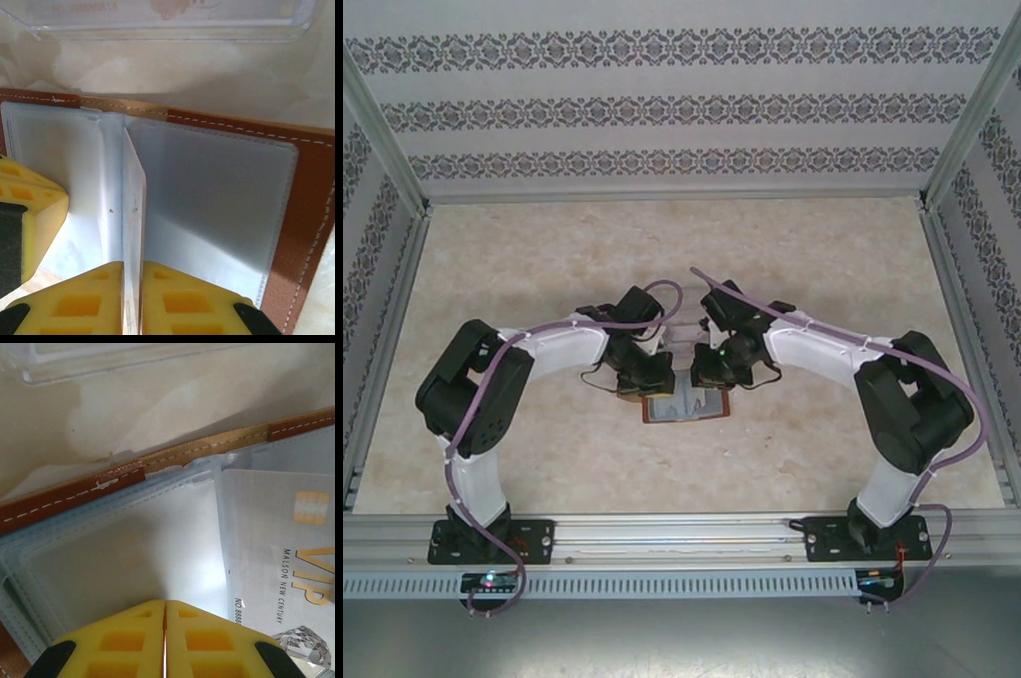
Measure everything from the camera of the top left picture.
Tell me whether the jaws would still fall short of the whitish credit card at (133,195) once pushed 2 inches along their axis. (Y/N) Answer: N
